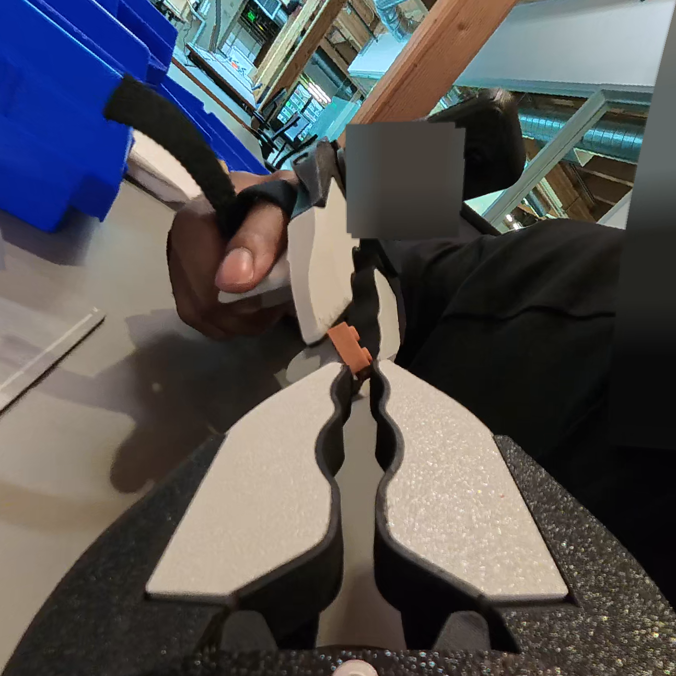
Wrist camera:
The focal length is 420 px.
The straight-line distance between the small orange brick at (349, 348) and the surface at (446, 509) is 7.0 centimetres.
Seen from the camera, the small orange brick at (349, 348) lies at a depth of 13.4 centimetres.
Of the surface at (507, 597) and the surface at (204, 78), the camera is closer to the surface at (507, 597).
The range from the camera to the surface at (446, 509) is 7.1 centimetres.
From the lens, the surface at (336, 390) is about 11.2 centimetres away.
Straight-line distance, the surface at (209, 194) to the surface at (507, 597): 18.4 centimetres.
